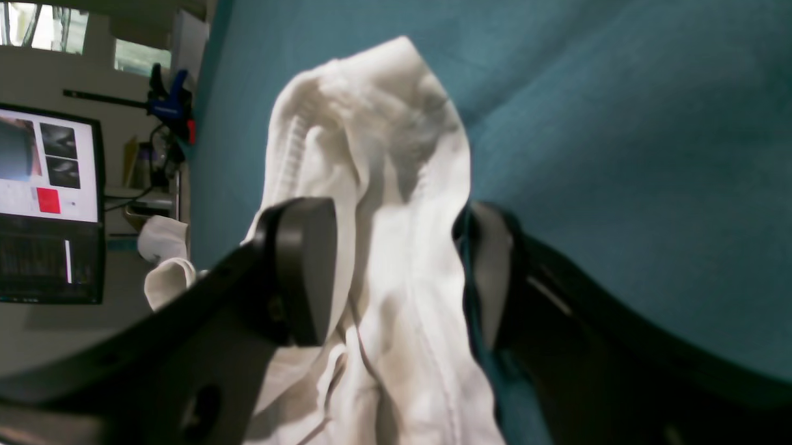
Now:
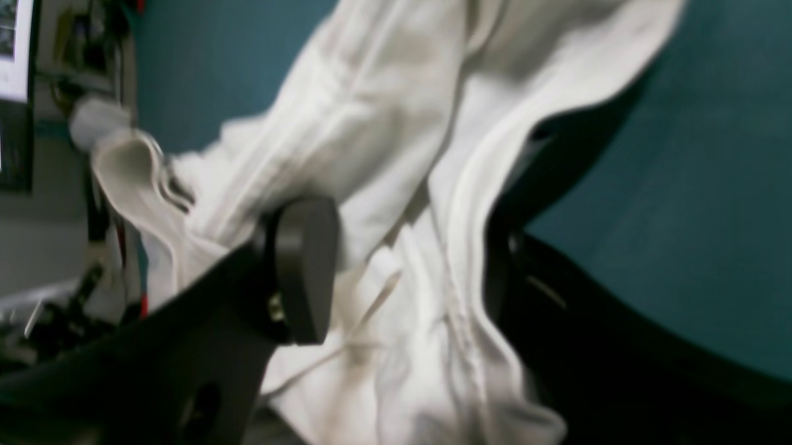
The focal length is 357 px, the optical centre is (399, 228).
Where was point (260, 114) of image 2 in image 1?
hidden
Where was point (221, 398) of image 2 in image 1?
on the gripper
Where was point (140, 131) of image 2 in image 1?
[197, 244]
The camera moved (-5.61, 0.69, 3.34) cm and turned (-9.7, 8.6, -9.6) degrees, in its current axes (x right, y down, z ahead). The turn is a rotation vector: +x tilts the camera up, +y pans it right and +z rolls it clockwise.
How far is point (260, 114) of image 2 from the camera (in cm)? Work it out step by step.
Match in image 1: hidden, so can't triangulate
Depth ≈ 25.6 cm
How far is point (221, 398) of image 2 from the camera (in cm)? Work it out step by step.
Match in image 1: it moves with the camera, so can't triangulate
Depth ≈ 7.0 cm
